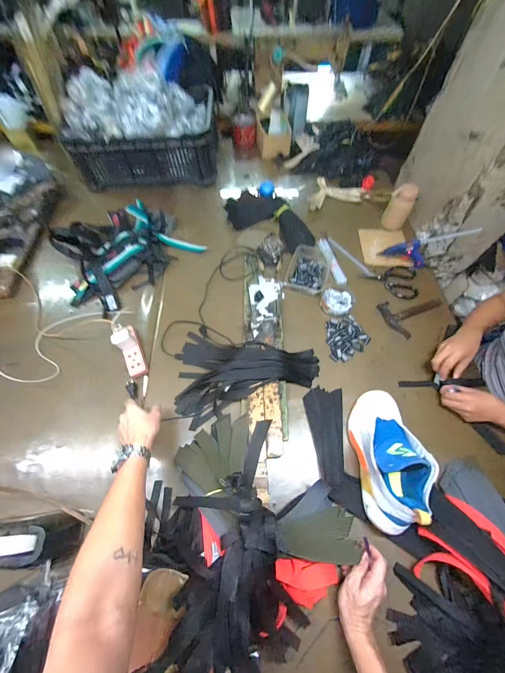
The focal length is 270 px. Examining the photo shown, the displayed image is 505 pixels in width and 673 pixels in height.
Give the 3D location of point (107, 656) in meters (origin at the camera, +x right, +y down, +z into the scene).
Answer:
(-0.128, 0.282, 0.234)

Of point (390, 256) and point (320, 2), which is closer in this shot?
point (390, 256)

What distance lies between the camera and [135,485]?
1.305 ft

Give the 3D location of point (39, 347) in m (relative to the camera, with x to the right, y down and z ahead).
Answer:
(-0.562, 0.030, 0.704)

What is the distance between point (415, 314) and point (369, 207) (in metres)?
0.45

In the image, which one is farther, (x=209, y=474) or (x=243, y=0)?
(x=243, y=0)

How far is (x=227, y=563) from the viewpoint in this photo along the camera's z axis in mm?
400

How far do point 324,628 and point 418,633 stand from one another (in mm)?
166

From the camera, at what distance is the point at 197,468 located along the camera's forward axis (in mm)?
529

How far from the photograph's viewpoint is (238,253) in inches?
34.76

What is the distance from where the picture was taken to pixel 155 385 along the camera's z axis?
2.162 ft

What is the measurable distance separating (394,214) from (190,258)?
2.287ft

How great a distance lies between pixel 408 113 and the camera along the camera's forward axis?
99.3 centimetres

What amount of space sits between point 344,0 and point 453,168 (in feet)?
6.32

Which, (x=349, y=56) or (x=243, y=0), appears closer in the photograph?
(x=349, y=56)

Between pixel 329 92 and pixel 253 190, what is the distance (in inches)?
34.34

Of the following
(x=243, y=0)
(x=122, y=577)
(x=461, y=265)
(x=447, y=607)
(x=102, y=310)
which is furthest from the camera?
(x=243, y=0)

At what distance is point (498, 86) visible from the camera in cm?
64.3

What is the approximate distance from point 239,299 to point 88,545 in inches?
24.62

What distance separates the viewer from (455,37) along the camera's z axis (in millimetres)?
772

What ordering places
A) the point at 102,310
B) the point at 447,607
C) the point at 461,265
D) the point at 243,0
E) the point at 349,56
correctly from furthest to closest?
1. the point at 243,0
2. the point at 349,56
3. the point at 461,265
4. the point at 102,310
5. the point at 447,607

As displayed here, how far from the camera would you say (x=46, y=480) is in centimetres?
59.7

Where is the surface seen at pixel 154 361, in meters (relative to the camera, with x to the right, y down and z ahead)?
(-0.254, 0.064, 0.693)
